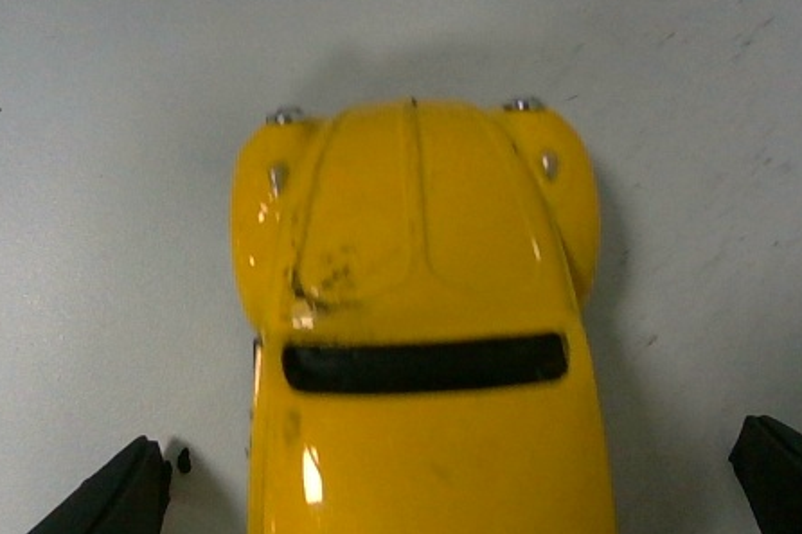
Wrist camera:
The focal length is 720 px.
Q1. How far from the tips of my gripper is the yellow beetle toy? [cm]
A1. 2.5 cm.

